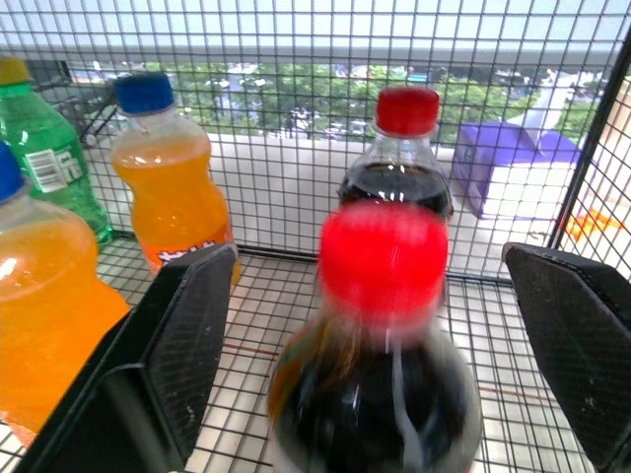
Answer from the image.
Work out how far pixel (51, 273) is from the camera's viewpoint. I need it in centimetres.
approx. 14.5 cm

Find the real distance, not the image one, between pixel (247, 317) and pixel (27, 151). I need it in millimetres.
approx. 203 mm

